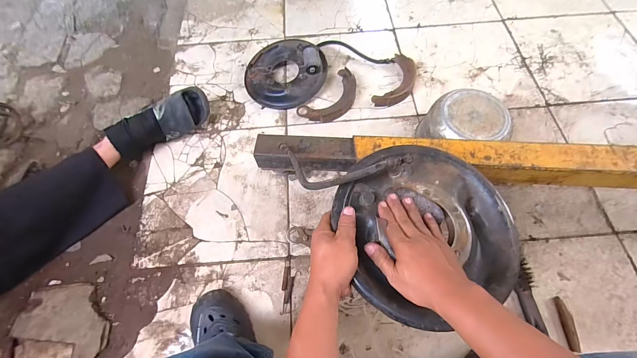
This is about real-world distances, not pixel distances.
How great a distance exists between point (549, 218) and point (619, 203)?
0.19 meters

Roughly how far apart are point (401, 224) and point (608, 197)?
2.377ft

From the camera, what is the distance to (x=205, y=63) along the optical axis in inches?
40.93

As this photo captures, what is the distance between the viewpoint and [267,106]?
3.090 feet

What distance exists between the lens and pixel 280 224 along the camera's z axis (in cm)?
77.3

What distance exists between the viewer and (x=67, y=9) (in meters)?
1.16

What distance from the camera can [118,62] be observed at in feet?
3.43

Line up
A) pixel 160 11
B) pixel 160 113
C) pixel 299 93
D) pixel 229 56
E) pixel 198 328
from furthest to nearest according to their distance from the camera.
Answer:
pixel 160 11, pixel 229 56, pixel 299 93, pixel 160 113, pixel 198 328

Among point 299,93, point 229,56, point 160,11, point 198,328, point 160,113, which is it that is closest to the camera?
point 198,328

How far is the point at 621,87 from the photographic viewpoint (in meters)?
0.90

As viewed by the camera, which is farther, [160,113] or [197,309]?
[160,113]

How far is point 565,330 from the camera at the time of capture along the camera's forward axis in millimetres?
637

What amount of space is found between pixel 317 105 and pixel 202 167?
39.8 centimetres

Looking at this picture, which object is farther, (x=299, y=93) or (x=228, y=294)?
(x=299, y=93)

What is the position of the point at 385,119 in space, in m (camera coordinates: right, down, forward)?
(0.204, -0.183, 0.914)

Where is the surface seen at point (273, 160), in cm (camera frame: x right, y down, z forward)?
(-10.7, -4.4, 71.1)

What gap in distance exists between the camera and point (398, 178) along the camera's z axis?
474 mm

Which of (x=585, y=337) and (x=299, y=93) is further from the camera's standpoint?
(x=299, y=93)

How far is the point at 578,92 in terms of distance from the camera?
92.4 cm

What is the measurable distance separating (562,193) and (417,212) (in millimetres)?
604

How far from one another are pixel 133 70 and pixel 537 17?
4.734 feet

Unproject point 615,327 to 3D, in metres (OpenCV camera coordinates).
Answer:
(0.637, 0.318, 0.639)

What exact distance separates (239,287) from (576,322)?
753 millimetres
